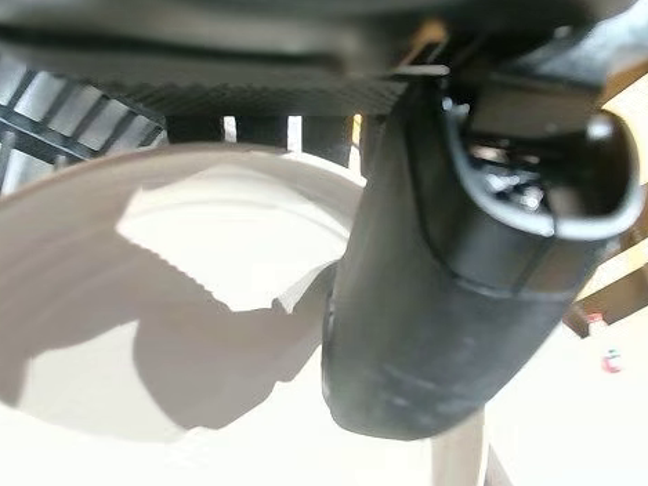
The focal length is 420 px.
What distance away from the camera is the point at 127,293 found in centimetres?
11.2

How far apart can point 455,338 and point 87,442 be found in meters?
0.106

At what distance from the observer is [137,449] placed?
0.119 m

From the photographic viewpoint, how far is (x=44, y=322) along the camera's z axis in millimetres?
111

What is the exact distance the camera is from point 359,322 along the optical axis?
0.085 meters

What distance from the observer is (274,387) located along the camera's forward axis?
0.130 m

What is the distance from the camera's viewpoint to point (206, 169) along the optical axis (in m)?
0.099

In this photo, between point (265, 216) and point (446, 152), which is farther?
point (265, 216)

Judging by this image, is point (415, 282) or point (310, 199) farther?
point (310, 199)

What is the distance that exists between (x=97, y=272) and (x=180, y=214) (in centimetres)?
2.7

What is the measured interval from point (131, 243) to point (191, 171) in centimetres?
2.6

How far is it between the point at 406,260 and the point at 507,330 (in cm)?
1.9

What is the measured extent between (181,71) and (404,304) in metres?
0.050

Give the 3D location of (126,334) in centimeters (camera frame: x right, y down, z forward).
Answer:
(-5.5, 2.6, 11.5)

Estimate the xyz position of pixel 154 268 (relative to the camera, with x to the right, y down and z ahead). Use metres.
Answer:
(-0.046, 0.007, 0.111)

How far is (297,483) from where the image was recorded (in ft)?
0.409

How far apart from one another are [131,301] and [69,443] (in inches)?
1.69

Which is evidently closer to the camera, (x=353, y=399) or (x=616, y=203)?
(x=616, y=203)

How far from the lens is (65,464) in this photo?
113mm

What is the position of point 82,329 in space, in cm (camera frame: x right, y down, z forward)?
(-6.6, 2.4, 11.3)

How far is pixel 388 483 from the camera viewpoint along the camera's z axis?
13.2 cm
